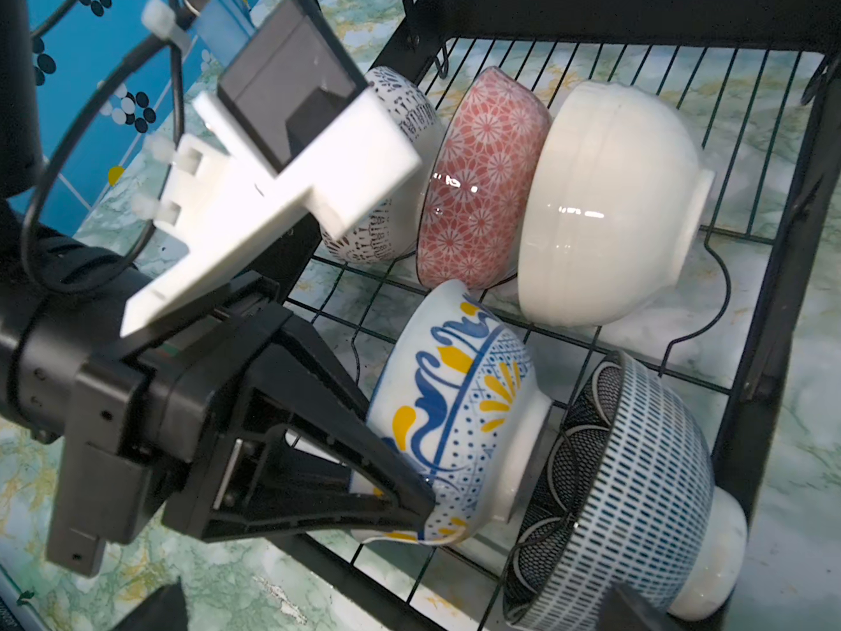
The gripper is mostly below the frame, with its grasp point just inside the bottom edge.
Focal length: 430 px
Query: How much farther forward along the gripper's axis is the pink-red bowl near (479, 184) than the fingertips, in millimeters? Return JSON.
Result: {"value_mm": 158}
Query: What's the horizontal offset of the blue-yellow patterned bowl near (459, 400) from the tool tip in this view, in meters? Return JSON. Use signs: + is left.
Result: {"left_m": -0.028}
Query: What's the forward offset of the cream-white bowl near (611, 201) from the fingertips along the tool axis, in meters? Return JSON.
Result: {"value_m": 0.131}
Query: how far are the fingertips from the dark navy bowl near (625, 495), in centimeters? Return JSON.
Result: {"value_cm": 8.7}
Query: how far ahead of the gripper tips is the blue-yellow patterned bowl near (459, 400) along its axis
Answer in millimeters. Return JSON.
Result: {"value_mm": 70}
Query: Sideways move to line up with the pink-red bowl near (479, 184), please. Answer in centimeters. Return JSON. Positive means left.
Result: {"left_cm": -4.6}
